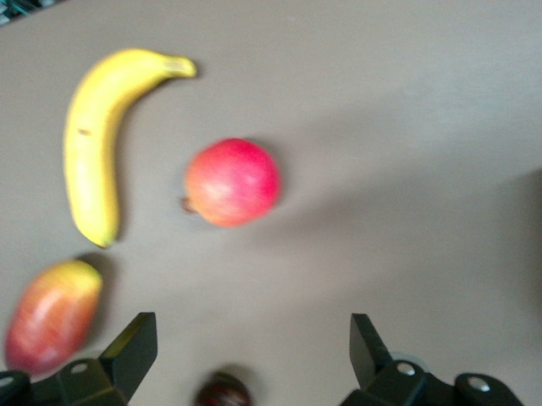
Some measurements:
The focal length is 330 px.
- the small dark fruit at (223,392) left or right of hand: left
- gripper line-up move for the plain pinkish-red round fruit at (231,182) (millimeters; positive means right and up): -22, 73
- Image vertical correction to aim the gripper at the small dark fruit at (223,392): down
- the red-yellow mango-like fruit at (52,315) fingertip range (millimeters): 222
- forward gripper travel left to the small dark fruit at (223,392) (millimeters): 129
